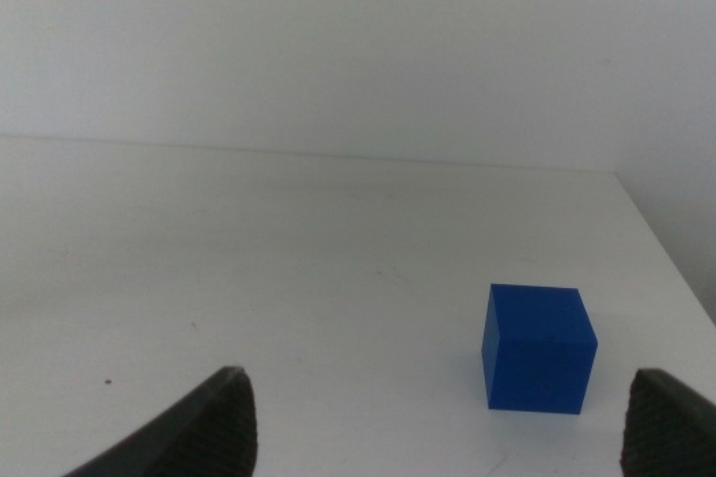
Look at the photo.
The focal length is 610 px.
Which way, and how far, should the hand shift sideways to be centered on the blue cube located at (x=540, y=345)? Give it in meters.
right by 0.059
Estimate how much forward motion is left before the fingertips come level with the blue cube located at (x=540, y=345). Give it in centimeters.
17.9
